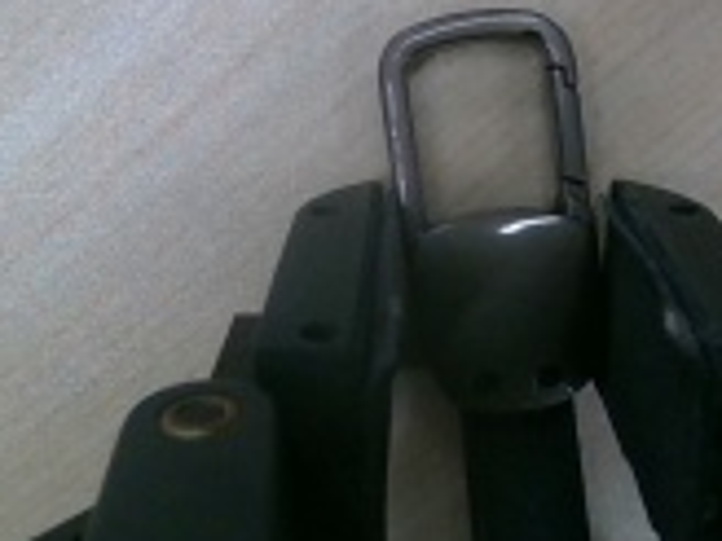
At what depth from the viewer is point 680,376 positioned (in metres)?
0.074

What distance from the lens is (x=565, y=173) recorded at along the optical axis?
0.105m

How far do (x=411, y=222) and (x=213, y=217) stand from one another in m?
0.025

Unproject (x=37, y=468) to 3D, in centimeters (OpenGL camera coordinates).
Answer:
(-3.8, -2.3, -11.6)

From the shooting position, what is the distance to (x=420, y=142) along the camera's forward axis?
0.108 m

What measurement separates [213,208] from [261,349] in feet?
0.132

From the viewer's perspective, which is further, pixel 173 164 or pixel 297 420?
pixel 173 164

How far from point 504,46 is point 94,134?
4.7 cm

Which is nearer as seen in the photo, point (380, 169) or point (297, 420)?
point (297, 420)

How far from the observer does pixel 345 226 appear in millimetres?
86

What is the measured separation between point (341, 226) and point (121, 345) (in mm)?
39

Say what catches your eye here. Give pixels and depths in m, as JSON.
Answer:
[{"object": "key clip", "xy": [486, 147], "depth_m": 0.107}]

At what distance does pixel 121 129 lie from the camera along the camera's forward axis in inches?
4.26

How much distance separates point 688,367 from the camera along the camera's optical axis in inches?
2.84

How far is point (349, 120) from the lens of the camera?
0.352 feet

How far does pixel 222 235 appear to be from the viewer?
110 mm

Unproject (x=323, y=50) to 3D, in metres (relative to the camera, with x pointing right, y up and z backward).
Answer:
(-0.004, 0.025, -0.106)
